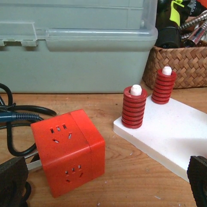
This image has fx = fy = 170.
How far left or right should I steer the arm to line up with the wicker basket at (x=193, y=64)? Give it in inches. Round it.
Right by 6 in.
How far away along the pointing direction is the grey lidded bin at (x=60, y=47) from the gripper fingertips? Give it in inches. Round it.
8 in.
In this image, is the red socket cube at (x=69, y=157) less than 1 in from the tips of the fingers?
Nope.
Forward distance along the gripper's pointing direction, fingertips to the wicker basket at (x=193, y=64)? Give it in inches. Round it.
10 in.
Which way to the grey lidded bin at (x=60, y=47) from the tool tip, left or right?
Left.
